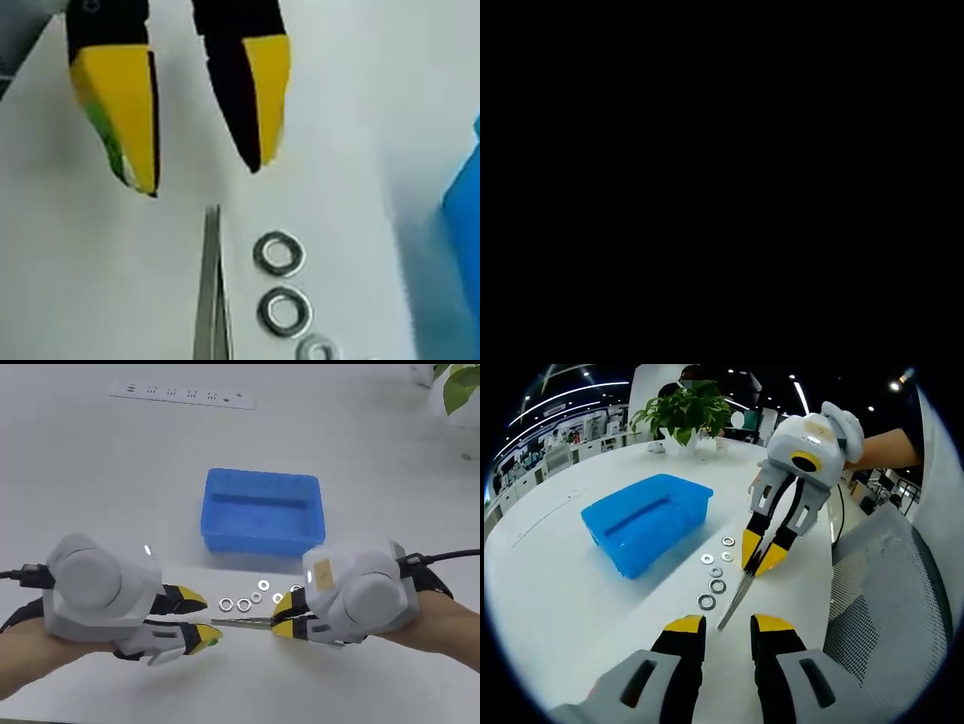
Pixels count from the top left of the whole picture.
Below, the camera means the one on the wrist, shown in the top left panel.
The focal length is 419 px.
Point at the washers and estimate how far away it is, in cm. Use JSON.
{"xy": [285, 311], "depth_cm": 14.7}
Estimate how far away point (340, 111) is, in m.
0.21
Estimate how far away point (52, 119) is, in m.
0.19
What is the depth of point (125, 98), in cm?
11.6
